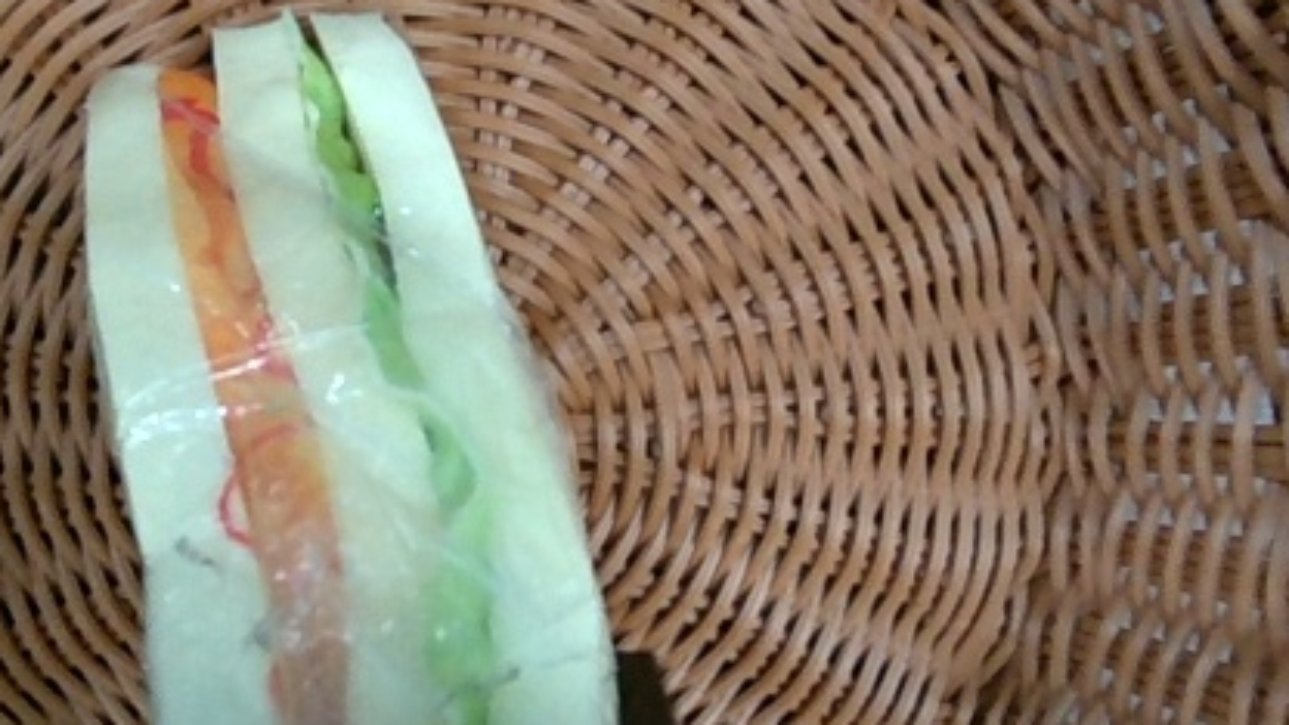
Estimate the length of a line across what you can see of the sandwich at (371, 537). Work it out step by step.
Real span ≈ 4.6 cm
Opposite edges: (145, 565), (578, 512)
Span in pixels = √((578 - 145)² + (565 - 512)²) = 436 px
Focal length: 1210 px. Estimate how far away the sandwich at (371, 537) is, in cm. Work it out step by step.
Distance = focal length · real span / span in pixels = 1210 · 4.6 / 436 = 12.8 cm
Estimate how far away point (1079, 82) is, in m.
0.188
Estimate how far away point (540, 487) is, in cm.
13.2
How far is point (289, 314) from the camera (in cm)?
13.4
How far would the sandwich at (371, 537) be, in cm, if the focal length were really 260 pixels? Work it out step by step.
Distance = focal length · real span / span in pixels = 260 · 4.6 / 436 = 2.7 cm
